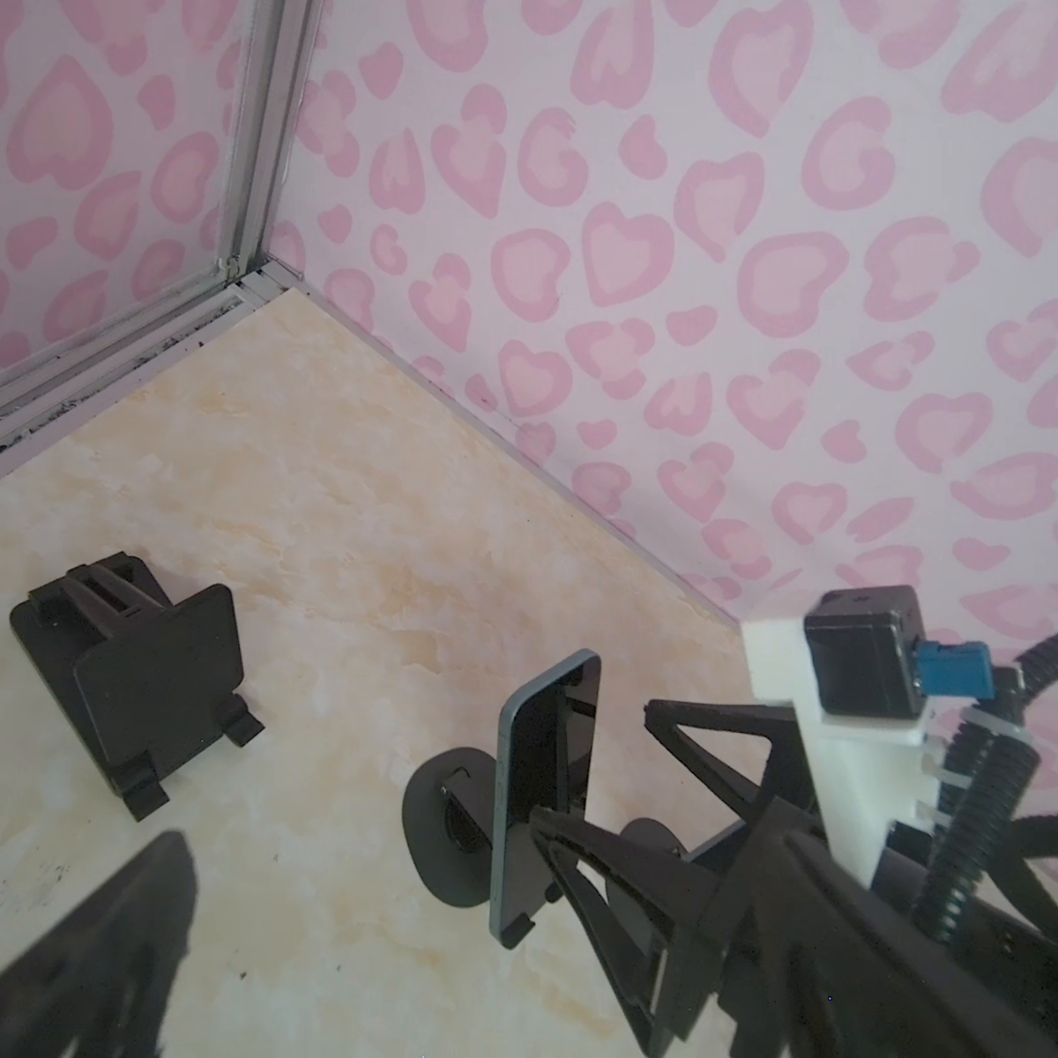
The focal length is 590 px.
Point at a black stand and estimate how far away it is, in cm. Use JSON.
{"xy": [136, 659], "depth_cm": 25.4}
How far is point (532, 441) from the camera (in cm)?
59.6
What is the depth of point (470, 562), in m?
0.481
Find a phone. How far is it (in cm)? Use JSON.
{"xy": [547, 725], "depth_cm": 28.5}
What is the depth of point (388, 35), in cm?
43.9
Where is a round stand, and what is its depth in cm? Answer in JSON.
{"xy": [447, 843], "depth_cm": 35.8}
